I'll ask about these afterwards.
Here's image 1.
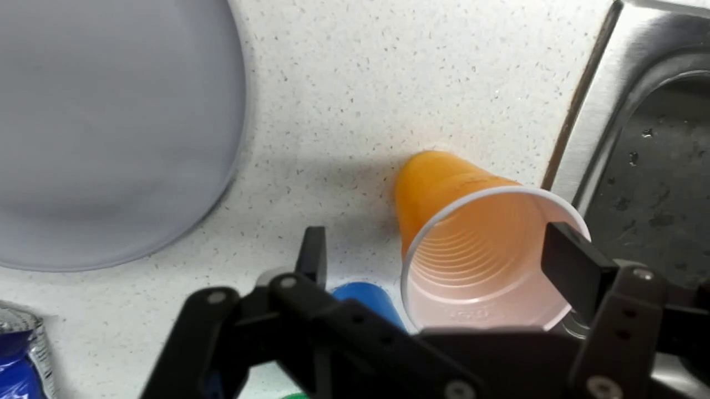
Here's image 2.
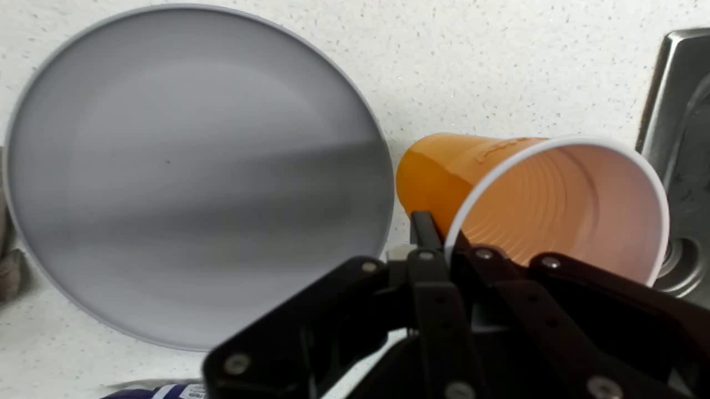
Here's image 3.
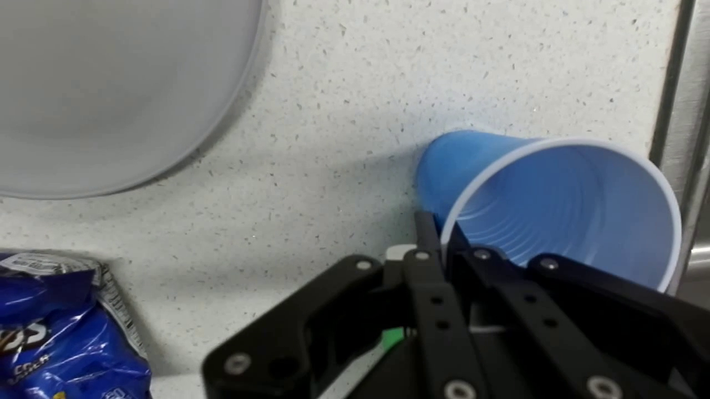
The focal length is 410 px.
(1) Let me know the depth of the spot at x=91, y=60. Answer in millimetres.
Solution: About 217 millimeters
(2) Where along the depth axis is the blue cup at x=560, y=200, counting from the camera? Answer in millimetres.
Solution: About 199 millimeters
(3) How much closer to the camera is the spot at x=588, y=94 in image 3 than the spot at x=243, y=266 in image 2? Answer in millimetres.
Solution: 87 millimeters
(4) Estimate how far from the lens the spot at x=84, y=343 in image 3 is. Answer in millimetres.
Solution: About 244 millimeters
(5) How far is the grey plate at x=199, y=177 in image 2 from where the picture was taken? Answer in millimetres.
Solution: About 298 millimeters
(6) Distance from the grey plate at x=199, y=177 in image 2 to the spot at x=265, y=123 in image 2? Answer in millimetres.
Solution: About 63 millimeters
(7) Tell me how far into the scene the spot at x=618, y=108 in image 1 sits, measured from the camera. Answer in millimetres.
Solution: About 290 millimeters
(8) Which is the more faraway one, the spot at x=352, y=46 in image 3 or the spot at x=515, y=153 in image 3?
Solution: The spot at x=352, y=46 in image 3
